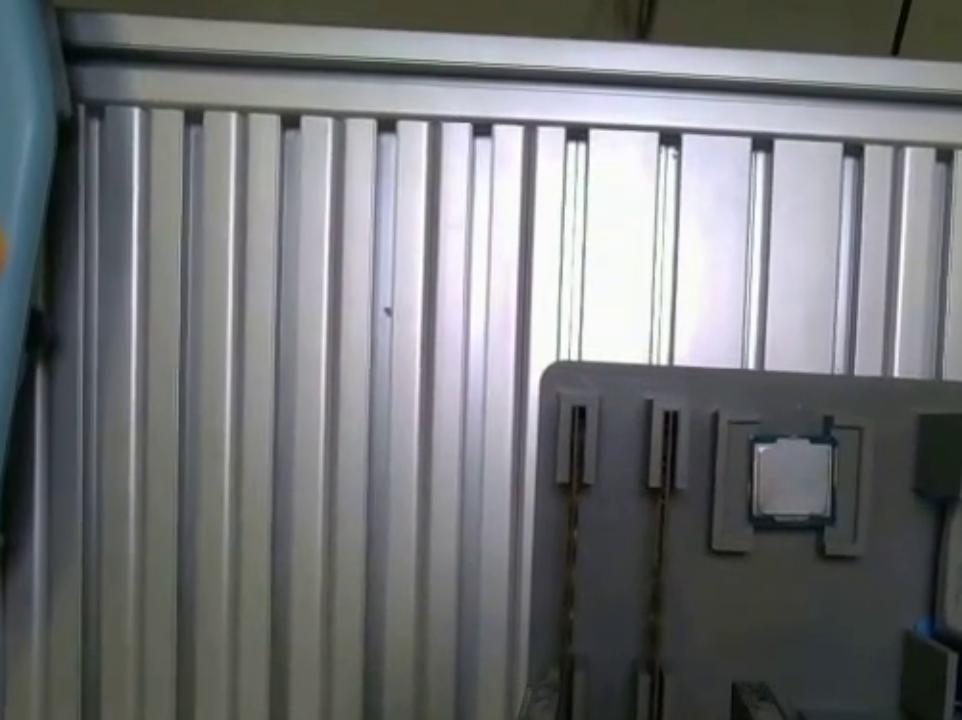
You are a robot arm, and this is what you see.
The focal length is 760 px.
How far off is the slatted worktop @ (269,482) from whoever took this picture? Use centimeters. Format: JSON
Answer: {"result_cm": 32.2}
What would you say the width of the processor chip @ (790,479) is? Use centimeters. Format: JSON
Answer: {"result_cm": 3.3}
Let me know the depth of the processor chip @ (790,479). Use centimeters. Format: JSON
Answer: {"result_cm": 30.9}
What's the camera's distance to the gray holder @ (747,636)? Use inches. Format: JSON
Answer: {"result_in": 12.7}
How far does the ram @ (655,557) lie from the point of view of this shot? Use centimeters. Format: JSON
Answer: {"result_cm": 32.0}
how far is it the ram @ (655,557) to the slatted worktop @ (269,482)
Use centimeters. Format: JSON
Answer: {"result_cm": 16.7}
